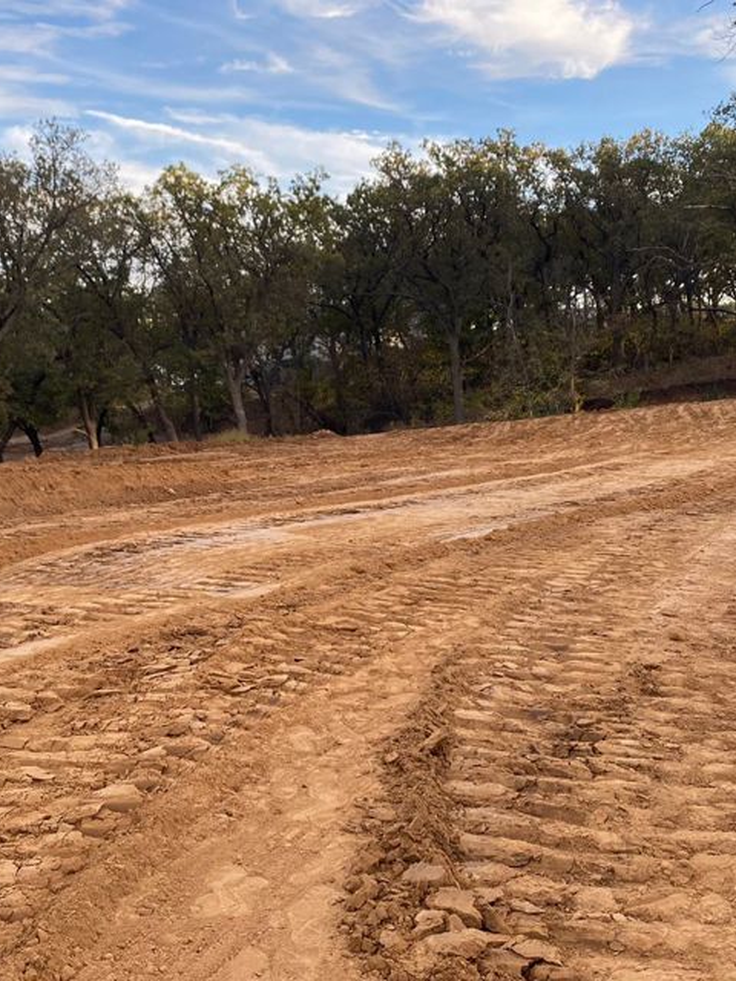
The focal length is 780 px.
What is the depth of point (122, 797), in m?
3.37
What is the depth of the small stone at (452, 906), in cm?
259.0
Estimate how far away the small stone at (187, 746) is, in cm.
377.7
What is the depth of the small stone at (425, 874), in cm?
275.4
